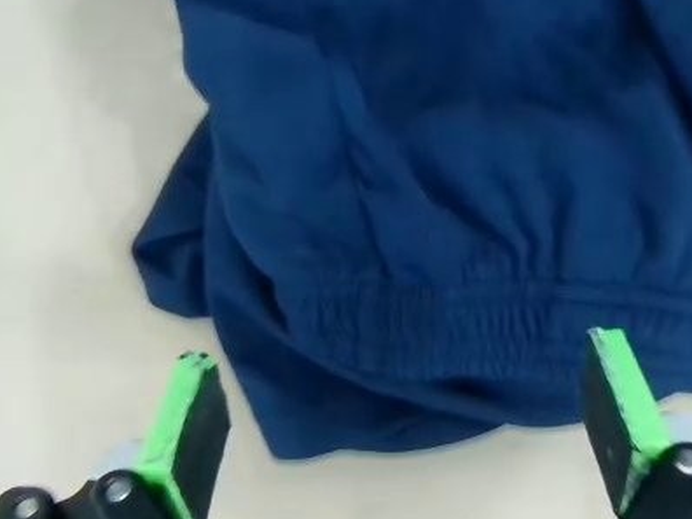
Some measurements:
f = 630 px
<question>Tell me the distance from the viewpoint to the elastic waistband located at (532,327). Measure in mm. Answer in a sentence.</question>
<answer>I'd estimate 184 millimetres.</answer>
<question>Please tell me the depth of the surface at (500,86) as seen from the camera. Measure in mm. Tell me briefly.</question>
<answer>Depth: 172 millimetres.</answer>
<question>Next, the distance between the surface at (137,292) and the elastic waistband located at (532,327). Measure in mm. Answer in a sentence.</question>
<answer>They're about 155 millimetres apart.</answer>
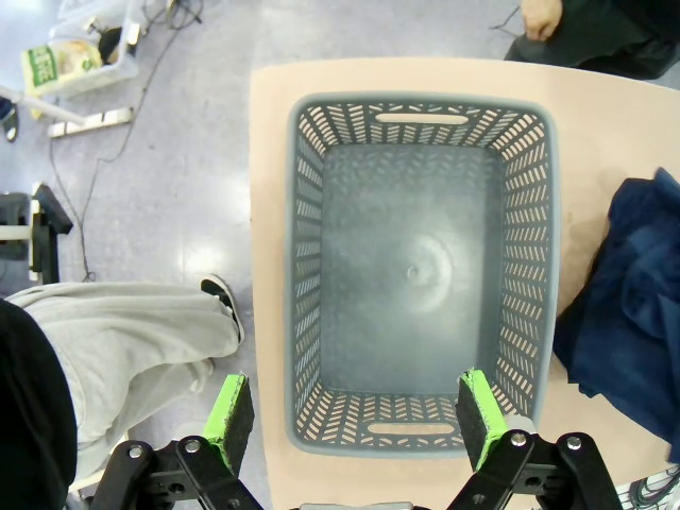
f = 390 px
<question>Tell me the distance from the viewpoint to the grey-trousered leg located at (118,340). Measure in mm. Answer in a sentence.</question>
<answer>I'd estimate 581 millimetres.</answer>
<question>Please tell me the depth of the surface at (185,96) as seen from the camera. Measure in mm. Tell me briefly.</question>
<answer>Depth: 1308 millimetres.</answer>
<question>Next, the distance between the surface at (134,345) and the grey-trousered leg located at (118,340). Measure in mm. Answer in a sentence.</question>
<answer>They're about 55 millimetres apart.</answer>
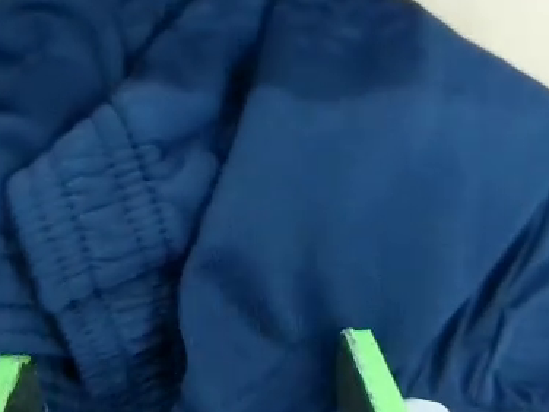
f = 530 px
<question>Tell me the distance from the viewpoint to the navy garment located at (317,208). Measure in mm. Answer in a sentence.</question>
<answer>I'd estimate 140 millimetres.</answer>
<question>Please tell me the depth of the surface at (281,206) as seen from the camera. Measure in mm. Tell me briefly.</question>
<answer>Depth: 136 millimetres.</answer>
<question>Next, the distance between the navy garment located at (317,208) and the surface at (203,202). Measure in mm. Answer in a sentence.</question>
<answer>They're about 30 millimetres apart.</answer>
